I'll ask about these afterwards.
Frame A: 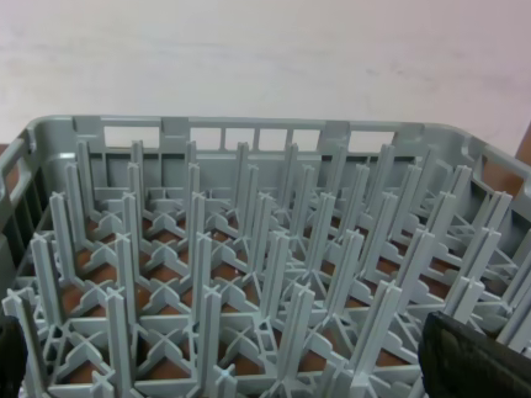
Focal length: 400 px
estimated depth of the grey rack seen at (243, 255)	384 mm
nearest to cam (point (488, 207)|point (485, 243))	Point (485, 243)
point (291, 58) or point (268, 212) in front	Point (268, 212)
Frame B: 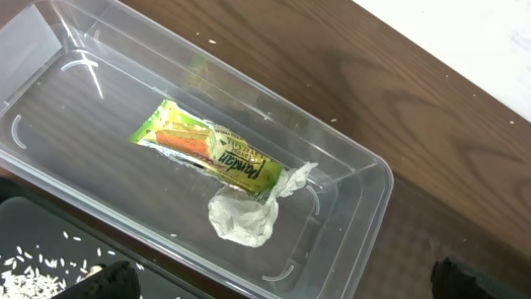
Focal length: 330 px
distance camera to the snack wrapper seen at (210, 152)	299 mm
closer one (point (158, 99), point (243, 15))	Point (158, 99)
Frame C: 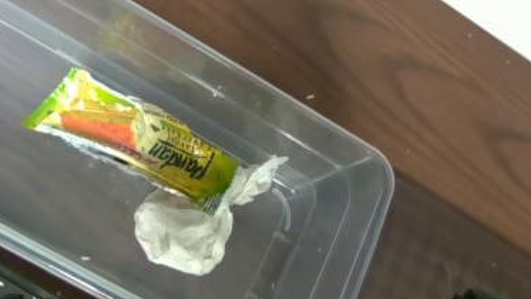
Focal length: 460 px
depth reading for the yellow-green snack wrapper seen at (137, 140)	293 mm
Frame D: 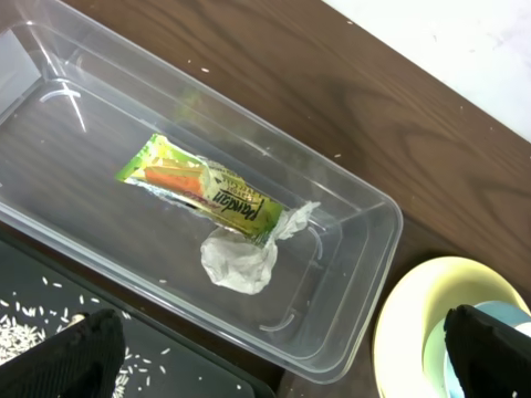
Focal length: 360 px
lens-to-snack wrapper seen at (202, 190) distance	300 mm
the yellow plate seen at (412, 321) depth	329 mm
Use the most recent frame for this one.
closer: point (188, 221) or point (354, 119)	Point (188, 221)
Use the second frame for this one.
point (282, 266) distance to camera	308 mm
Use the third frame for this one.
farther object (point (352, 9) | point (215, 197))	Point (352, 9)
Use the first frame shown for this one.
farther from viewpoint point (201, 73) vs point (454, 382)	Point (201, 73)
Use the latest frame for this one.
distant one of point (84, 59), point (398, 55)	Point (398, 55)
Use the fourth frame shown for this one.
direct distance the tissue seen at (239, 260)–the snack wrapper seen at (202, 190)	65 mm
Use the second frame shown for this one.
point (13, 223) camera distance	275 mm
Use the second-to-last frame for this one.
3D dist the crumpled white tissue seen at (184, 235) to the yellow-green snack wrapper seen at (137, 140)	68 mm
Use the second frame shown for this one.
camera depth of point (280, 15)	404 mm
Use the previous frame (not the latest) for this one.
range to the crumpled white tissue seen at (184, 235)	282 mm
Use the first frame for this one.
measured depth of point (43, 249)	246 mm
